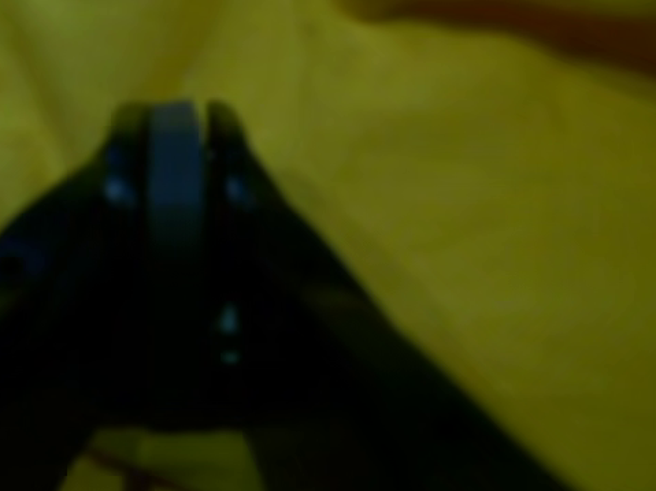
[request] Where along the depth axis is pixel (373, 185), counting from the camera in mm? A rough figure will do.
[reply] 131 mm
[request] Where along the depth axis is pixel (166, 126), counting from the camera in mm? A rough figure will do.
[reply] 100 mm
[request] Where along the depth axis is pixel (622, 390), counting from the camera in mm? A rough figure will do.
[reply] 130 mm
